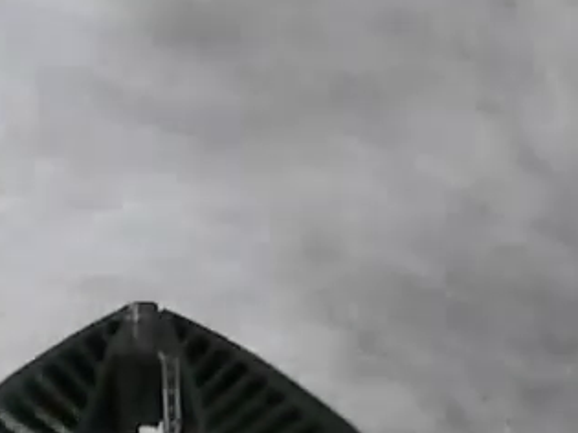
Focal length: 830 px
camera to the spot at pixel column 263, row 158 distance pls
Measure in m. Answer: 0.159 metres
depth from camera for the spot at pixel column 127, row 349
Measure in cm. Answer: 11.5 centimetres
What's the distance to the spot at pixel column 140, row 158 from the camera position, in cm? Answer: 15.6 centimetres
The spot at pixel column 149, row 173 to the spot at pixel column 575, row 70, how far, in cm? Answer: 8.0 centimetres
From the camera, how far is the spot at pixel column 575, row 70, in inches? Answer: 6.2 inches
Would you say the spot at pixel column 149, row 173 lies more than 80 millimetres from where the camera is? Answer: yes
